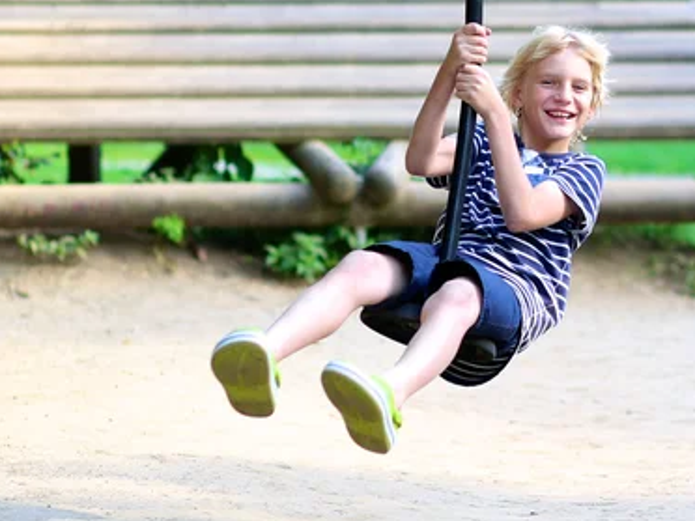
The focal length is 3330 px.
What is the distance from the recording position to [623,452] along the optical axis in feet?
36.3

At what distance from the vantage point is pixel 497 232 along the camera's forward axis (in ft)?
26.1

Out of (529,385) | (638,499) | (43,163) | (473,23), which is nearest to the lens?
(473,23)

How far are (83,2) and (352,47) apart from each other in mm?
1447

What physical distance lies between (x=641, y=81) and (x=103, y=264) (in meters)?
2.67

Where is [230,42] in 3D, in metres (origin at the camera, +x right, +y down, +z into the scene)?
(-0.57, -1.06, 16.22)

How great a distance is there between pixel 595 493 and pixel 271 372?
123 inches

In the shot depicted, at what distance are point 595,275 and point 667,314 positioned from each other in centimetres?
97

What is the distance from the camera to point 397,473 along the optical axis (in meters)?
9.88

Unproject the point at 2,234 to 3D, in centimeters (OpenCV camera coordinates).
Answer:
(-168, -13, 1621)

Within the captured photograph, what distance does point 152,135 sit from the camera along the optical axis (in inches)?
572

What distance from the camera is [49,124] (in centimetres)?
1450

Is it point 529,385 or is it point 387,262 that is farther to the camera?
point 529,385

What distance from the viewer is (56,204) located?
14.4m

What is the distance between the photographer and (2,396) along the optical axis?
36.4ft

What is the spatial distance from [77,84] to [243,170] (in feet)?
3.08

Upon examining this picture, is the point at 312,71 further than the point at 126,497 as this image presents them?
Yes

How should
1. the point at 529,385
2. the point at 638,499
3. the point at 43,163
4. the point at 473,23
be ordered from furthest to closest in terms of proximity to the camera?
the point at 43,163, the point at 529,385, the point at 638,499, the point at 473,23

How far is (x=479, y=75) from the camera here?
7.43 meters

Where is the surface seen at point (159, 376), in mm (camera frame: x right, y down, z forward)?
(-657, 405, 11668)

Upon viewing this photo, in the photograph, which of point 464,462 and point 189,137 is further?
point 189,137

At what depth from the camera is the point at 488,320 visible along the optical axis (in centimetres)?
730

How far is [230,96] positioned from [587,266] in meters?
2.17
